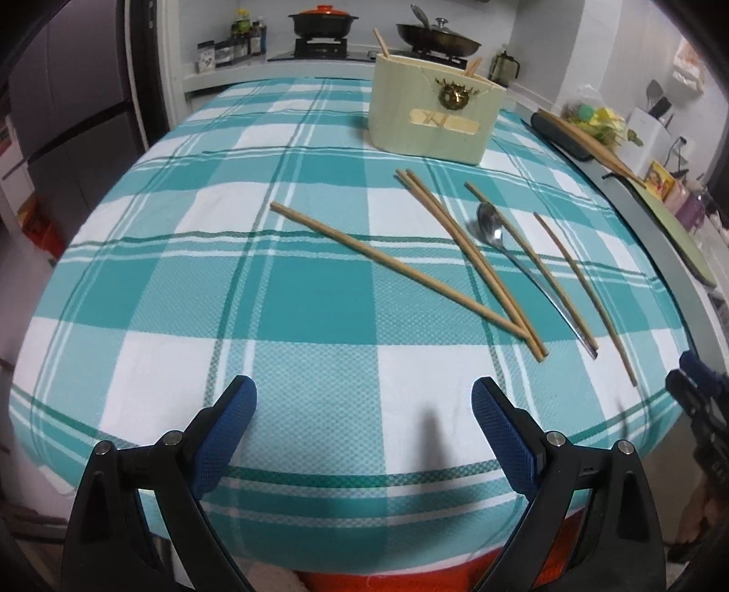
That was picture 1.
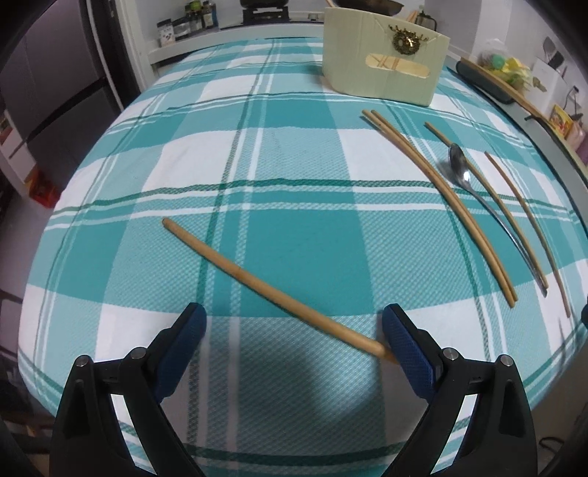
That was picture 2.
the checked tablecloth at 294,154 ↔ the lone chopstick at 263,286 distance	0.112 m.
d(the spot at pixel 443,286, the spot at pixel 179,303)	0.157 m.
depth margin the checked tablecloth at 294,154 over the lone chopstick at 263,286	0.058 m.
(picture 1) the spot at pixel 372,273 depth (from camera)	0.197 m.
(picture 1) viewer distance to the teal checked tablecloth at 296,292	0.180 m.
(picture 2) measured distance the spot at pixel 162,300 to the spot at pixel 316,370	0.093 m.
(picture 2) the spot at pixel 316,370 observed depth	0.096 m.
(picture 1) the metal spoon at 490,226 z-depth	0.226 m.
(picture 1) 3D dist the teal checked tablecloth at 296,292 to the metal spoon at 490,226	0.174 m.
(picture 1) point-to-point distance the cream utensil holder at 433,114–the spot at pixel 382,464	0.347 m.
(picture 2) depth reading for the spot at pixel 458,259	0.124 m.
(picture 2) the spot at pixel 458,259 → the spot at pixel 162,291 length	0.190 m.
